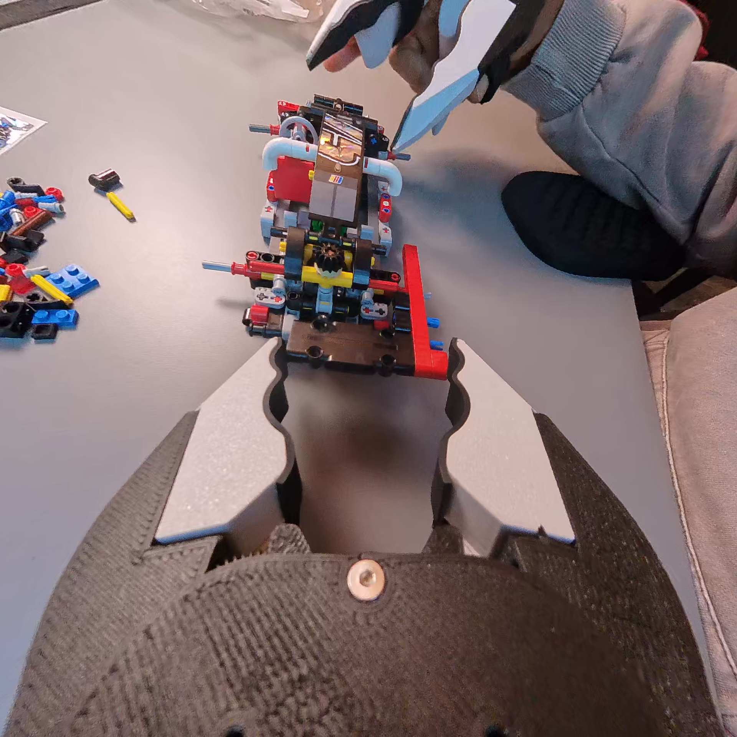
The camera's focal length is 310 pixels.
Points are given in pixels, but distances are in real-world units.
spatial distance the point at column 578, row 41 to the point at column 675, row 192: 15.4 cm
the point at column 306, row 379-the point at column 675, row 192 closer to camera: The point at column 306, row 379
closest to lens, the point at column 281, row 366 or the point at column 662, row 527: The point at column 281, row 366
the point at column 578, row 41 vs the point at column 374, row 347 depth delta: 10.1 cm
the point at column 415, row 654 depth estimate: 4.3 cm
